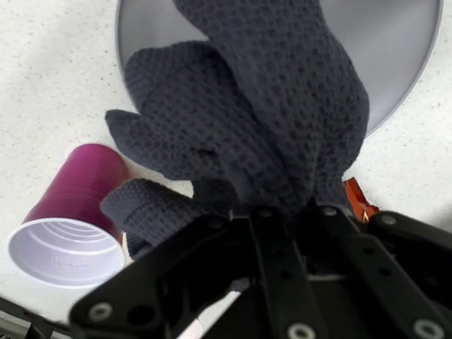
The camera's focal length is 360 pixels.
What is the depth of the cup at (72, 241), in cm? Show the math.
True size ≈ 12.9 cm
Endpoints: (43, 282), (126, 169)
Apparent size = √((126 - 43)² + (282 - 169)²) = 140 px
Distance = focal length · true size / apparent size = 360 · 12.9 / 140 = 33.2 cm
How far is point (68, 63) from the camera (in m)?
0.31
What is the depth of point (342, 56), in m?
0.14
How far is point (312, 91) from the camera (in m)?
0.13
